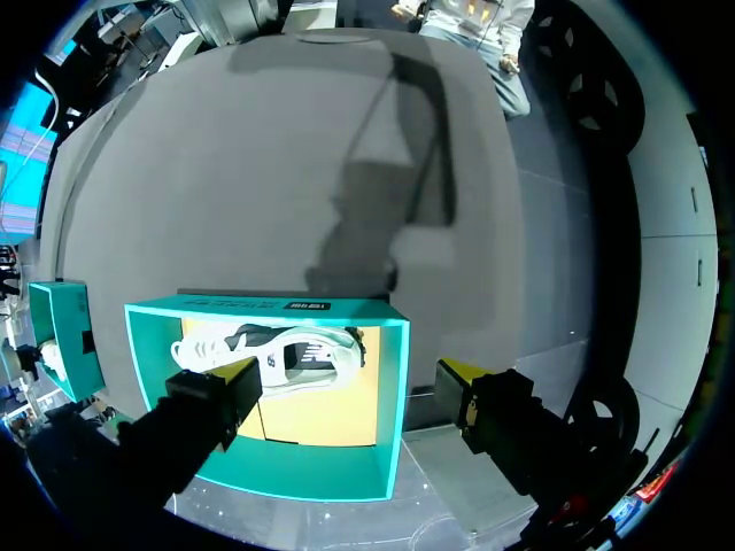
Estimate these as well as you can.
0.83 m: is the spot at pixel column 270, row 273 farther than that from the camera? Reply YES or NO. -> NO
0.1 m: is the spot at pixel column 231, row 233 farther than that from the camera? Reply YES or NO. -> YES
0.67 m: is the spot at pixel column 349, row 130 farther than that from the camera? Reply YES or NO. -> NO
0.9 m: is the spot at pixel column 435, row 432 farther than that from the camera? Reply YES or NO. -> NO
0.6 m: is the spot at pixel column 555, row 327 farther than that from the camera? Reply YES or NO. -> YES
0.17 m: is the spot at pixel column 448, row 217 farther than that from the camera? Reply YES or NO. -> YES
